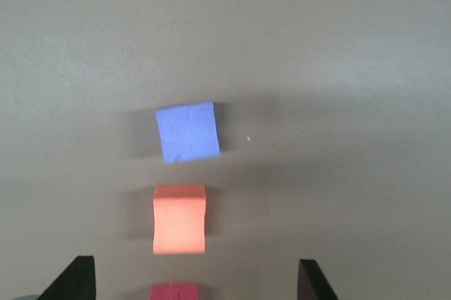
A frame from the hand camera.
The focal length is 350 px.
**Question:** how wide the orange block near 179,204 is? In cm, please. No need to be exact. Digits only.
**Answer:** 6

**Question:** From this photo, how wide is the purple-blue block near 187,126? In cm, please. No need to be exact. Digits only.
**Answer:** 6

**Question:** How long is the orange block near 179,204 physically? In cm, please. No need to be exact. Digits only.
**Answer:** 8

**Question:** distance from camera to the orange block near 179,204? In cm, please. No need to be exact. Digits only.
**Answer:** 38

